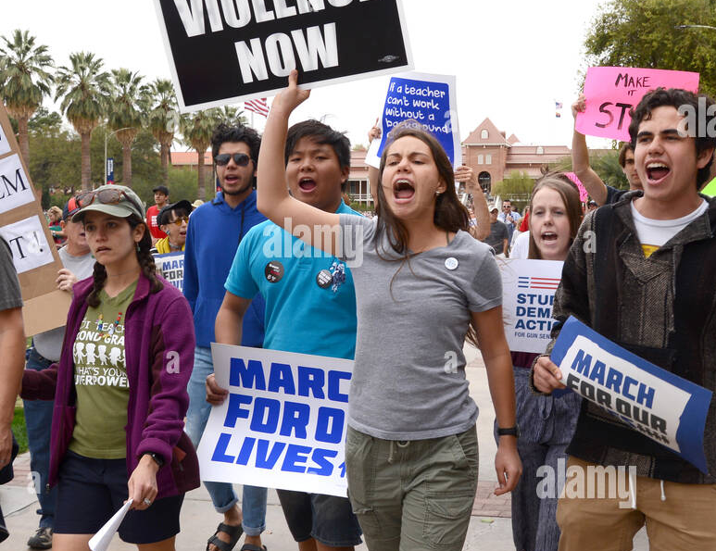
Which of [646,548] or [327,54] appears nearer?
[327,54]

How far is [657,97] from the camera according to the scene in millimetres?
2977

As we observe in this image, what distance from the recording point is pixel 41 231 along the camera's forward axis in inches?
190

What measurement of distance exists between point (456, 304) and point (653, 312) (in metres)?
0.62

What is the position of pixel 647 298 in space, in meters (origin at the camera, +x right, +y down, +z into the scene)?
(0.91, 0.07, 2.92)

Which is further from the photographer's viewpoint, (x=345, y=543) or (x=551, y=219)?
(x=551, y=219)

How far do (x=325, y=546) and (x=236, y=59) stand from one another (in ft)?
6.35

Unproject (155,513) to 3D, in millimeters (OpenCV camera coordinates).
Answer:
(-751, 881, 3312)

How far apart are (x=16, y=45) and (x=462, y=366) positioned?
54159 millimetres

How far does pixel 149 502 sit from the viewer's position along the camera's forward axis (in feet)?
9.97

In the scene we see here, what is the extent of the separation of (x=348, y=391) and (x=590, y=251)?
1.10 meters

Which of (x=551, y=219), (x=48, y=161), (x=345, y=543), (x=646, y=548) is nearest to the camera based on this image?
(x=345, y=543)

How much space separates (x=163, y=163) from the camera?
233 ft

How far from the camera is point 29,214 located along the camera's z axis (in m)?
4.90

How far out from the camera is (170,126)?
62.5 meters

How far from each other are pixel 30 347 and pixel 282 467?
258cm

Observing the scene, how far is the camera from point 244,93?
3551 mm

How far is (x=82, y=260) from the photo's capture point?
5240 mm

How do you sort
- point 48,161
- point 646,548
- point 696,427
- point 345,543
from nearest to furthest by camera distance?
1. point 696,427
2. point 345,543
3. point 646,548
4. point 48,161

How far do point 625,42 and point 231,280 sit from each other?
39484 mm

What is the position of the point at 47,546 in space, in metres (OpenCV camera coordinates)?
(-1.73, 1.51, 4.95)

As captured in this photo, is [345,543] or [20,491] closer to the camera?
[345,543]

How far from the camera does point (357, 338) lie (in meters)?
3.21
